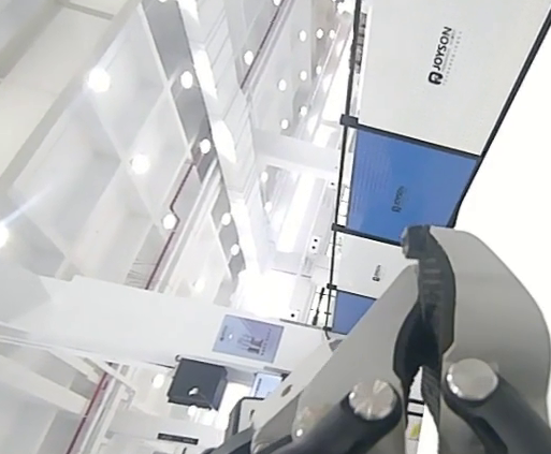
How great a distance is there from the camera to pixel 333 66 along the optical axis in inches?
251.61

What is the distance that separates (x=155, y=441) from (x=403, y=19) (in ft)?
15.431

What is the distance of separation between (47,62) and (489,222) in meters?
4.778

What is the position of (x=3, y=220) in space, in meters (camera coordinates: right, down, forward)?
(-1.920, -0.009, 4.761)

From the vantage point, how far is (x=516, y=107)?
0.481 m

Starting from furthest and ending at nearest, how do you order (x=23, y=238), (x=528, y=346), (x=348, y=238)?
(x=23, y=238)
(x=348, y=238)
(x=528, y=346)

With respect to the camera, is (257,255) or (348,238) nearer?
(348,238)

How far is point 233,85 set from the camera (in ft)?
19.446

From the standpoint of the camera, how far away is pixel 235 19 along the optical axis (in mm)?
5766

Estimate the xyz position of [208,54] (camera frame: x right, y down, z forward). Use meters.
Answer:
(-0.555, -1.737, 5.600)

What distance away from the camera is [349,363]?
0.317 ft

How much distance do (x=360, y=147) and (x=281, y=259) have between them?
3401 mm

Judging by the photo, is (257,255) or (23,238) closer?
(23,238)

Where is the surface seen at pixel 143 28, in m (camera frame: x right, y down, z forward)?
(-1.056, -1.796, 5.299)

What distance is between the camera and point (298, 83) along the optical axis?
6409 millimetres

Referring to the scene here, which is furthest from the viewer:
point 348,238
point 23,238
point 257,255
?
point 257,255

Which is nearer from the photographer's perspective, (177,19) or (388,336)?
(388,336)

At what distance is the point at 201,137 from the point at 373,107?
355.2 centimetres

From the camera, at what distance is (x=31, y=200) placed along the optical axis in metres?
4.893

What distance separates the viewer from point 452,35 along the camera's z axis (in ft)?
7.564

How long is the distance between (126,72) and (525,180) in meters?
5.351

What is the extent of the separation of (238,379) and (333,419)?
4.157 m

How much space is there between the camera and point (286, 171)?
643.9 centimetres
